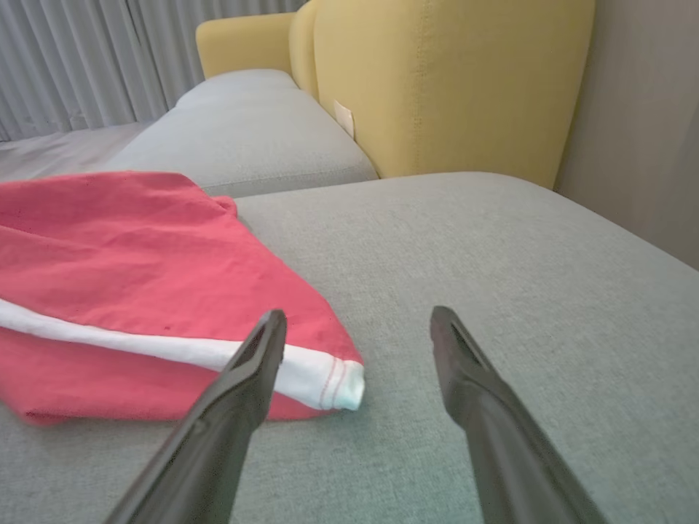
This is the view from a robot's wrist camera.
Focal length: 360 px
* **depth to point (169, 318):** 0.199 metres
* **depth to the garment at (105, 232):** 0.238 metres
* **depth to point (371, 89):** 0.724 metres
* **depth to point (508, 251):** 0.294 metres
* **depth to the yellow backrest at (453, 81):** 0.546 metres
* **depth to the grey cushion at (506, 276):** 0.263 metres
